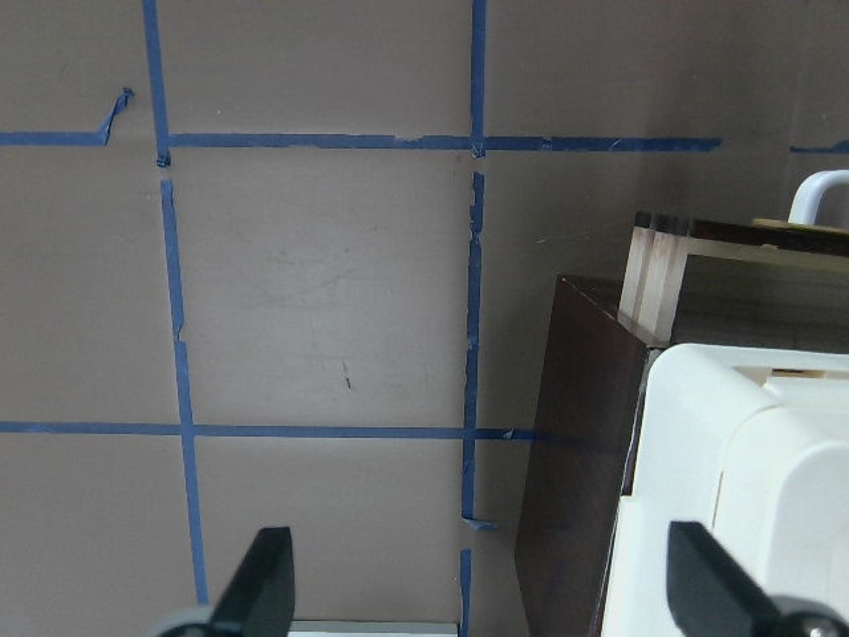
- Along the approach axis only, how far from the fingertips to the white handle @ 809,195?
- approximately 28.9 centimetres
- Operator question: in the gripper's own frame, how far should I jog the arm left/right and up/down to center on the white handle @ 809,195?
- right: 25.4 centimetres and up: 11.4 centimetres
